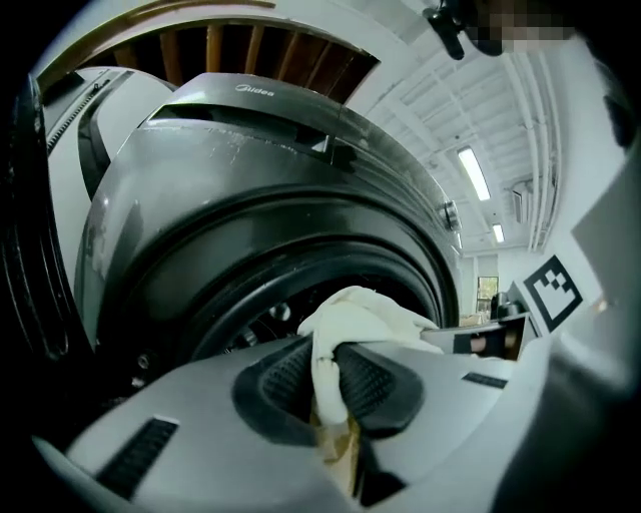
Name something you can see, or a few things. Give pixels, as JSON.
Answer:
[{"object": "cloth", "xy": [361, 311]}]

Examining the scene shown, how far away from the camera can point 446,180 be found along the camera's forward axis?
6.028ft
